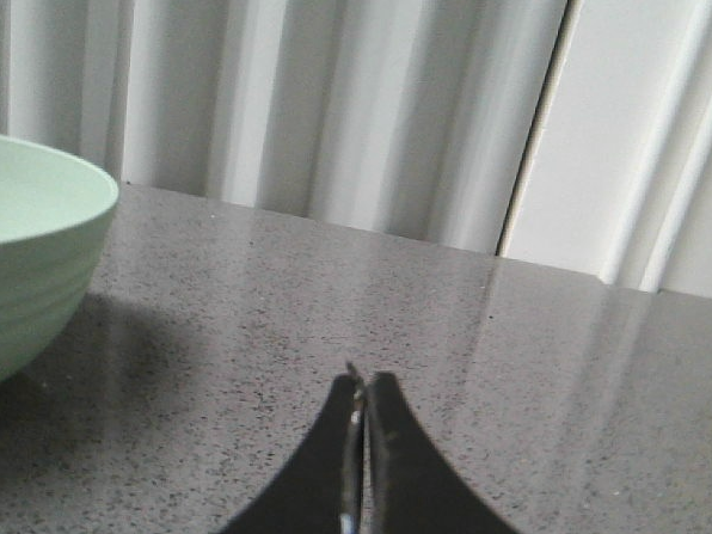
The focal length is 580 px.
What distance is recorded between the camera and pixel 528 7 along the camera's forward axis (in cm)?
60.2

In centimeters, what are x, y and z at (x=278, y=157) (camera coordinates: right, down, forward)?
(-8.7, -12.5, 66.2)

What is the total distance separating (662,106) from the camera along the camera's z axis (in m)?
0.617

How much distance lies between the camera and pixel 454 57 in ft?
2.067

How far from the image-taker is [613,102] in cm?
62.4

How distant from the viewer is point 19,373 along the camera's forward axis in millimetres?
292

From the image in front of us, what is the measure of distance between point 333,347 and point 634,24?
47.8 cm

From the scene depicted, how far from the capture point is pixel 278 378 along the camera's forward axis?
0.335 metres

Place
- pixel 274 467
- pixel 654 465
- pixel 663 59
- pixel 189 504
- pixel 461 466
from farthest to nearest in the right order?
pixel 663 59
pixel 654 465
pixel 461 466
pixel 274 467
pixel 189 504

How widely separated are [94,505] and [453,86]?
55.2 centimetres

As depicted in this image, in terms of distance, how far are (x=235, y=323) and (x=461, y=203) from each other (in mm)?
373

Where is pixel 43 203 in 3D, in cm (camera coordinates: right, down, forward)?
(-16.9, -3.4, 32.1)

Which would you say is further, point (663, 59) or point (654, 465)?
point (663, 59)

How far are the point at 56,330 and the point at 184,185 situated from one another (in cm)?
45.5

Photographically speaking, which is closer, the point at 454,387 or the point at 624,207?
the point at 454,387

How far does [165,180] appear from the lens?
680mm

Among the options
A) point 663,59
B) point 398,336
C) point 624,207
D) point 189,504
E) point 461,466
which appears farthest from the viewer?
point 624,207

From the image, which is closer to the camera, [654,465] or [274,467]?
[274,467]

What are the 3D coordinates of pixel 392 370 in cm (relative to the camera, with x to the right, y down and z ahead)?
(2.3, 6.5, 36.9)

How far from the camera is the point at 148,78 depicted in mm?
633

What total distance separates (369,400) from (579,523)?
0.218m

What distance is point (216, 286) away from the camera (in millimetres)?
440

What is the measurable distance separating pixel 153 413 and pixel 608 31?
574 mm
